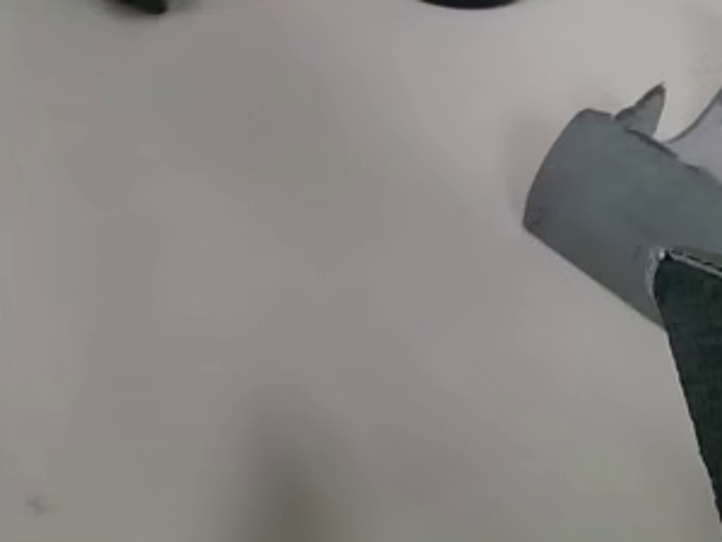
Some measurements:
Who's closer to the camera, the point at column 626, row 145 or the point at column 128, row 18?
point at column 626, row 145

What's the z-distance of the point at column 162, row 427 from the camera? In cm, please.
19.7

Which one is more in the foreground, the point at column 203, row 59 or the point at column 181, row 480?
point at column 181, row 480

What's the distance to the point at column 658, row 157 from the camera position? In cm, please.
22.7

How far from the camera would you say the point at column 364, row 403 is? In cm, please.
20.9

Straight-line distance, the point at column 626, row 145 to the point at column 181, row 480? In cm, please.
12.7

